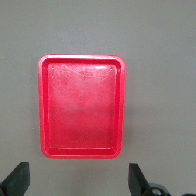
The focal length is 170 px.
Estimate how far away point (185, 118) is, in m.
0.570
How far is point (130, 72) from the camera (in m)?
0.542
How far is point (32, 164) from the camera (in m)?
0.589
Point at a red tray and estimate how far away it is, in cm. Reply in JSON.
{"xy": [82, 107], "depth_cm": 55.7}
